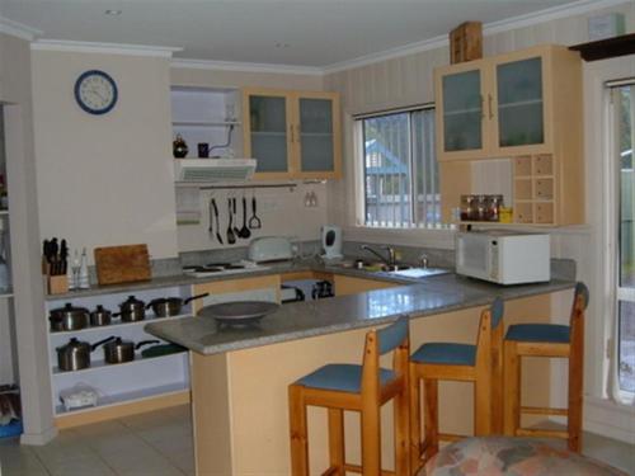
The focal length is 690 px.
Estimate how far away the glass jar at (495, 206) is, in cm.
439.8
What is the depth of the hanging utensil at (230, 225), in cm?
564.1
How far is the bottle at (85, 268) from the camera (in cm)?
463.7
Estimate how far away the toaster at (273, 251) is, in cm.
555.9
